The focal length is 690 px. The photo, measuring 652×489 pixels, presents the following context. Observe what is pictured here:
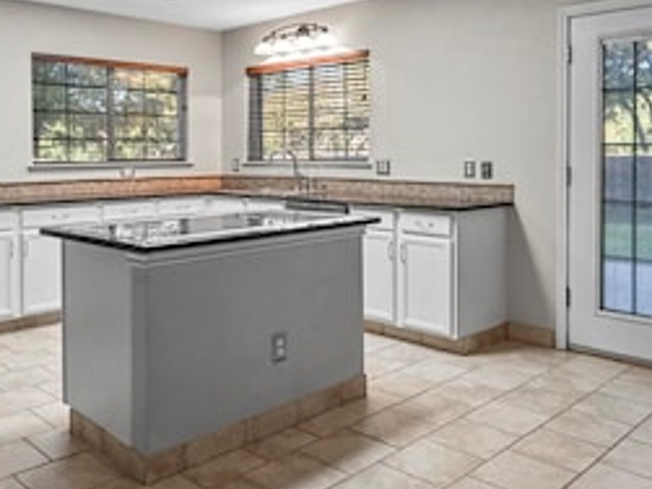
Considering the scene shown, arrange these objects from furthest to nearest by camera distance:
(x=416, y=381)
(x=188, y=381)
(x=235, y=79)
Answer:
(x=235, y=79), (x=416, y=381), (x=188, y=381)

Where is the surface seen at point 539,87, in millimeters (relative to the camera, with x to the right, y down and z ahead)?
(1360, -1028, 4385)

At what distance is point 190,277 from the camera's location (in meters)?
2.75

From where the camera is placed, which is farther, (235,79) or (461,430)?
(235,79)

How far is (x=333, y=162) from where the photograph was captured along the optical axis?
5.72 metres

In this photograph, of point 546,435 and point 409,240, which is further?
point 409,240

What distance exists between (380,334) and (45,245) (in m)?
2.45

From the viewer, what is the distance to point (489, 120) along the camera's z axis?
466 cm

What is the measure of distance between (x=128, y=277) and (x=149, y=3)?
10.8 feet

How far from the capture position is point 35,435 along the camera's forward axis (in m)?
3.13

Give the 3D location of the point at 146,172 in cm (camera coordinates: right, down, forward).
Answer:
(-163, -67, 614)

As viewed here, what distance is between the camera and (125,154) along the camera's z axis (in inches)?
237

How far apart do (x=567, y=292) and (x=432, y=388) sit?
124 centimetres

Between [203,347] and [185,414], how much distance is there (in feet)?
0.87

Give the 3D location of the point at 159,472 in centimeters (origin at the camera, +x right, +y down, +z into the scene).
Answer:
(-64, 84, 274)

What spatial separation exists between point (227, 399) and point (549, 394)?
1.73m

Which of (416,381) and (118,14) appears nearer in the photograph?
(416,381)

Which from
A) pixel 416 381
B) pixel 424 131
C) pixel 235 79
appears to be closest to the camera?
pixel 416 381

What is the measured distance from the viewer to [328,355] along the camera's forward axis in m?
3.40

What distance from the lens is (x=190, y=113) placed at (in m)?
6.38

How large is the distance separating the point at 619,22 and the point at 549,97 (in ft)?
1.99

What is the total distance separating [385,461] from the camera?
9.62 ft

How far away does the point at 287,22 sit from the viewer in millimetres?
5848
